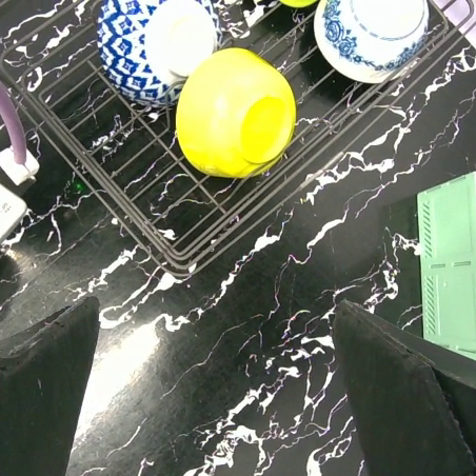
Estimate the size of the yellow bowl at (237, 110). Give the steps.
True size ~ 10.4 cm
Edge pixels: (199, 169), (269, 64)
Size in pixels = sqrt((269 - 199)**2 + (169 - 64)**2) = 126 px
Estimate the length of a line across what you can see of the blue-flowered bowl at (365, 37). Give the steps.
True size ~ 10.3 cm
Edge pixels: (317, 41), (423, 41)
Size in pixels = 423 - 317 = 106 px
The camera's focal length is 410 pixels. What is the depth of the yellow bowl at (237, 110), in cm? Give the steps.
Distance = focal length * true size / size in pixels = 410 * 10.4 / 126 = 33.8 cm
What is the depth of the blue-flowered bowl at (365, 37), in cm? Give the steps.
Distance = focal length * true size / size in pixels = 410 * 10.3 / 106 = 39.8 cm
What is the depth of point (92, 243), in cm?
41.3
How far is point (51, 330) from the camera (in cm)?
11.1
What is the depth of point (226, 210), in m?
0.432
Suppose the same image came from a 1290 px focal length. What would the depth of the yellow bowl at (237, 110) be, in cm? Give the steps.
Distance = focal length * true size / size in pixels = 1290 * 10.4 / 126 = 106.5 cm
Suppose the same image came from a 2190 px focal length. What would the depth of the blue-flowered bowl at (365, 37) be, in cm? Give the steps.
Distance = focal length * true size / size in pixels = 2190 * 10.3 / 106 = 212.8 cm
